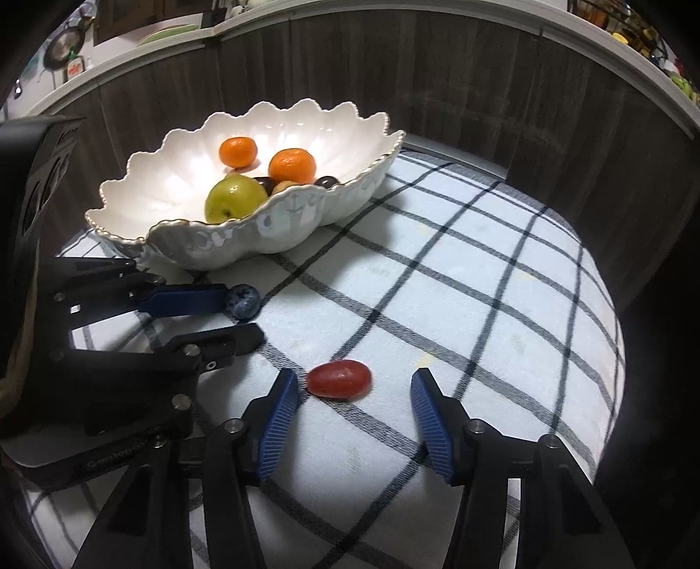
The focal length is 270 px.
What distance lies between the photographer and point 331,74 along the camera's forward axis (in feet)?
1.573

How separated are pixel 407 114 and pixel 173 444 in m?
0.636

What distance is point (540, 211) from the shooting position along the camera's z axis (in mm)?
233

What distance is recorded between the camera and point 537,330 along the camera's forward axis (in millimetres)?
144

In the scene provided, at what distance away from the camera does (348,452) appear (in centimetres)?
10.6

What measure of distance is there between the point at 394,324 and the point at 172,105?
3.251 ft

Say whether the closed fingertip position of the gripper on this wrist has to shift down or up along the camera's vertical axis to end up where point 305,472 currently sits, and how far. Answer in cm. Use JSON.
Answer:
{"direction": "down", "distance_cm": 3.8}

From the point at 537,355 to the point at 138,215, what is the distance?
344 mm

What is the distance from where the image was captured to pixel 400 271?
17.8 cm

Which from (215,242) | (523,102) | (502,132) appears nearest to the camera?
(215,242)

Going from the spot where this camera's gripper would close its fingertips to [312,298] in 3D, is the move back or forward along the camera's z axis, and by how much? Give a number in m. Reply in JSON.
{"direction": "forward", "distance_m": 0.033}

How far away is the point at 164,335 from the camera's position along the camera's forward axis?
0.141 meters

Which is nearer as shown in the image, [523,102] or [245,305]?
[245,305]

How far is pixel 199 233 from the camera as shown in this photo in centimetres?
11.0

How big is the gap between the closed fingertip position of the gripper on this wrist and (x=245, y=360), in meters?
0.060

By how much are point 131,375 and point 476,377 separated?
0.156 metres

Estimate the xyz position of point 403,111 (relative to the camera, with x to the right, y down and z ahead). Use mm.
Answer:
(108, -413, 475)

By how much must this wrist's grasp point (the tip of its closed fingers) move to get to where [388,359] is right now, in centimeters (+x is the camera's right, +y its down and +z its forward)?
(1.7, -0.7, 0.8)

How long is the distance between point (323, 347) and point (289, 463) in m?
0.063

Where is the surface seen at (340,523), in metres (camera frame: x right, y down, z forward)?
(-0.006, 0.093, 0.084)

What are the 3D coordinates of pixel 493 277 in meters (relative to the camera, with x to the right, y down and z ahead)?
(0.099, -0.017, 0.174)

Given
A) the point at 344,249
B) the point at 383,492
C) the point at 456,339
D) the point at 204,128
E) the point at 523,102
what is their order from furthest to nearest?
the point at 523,102
the point at 204,128
the point at 344,249
the point at 456,339
the point at 383,492

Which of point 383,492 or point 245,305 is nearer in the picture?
point 383,492

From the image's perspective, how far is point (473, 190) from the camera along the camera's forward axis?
250 millimetres

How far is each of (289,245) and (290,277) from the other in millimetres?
26

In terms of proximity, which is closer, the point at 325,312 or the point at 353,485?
the point at 353,485

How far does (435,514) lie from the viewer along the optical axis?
0.085 metres
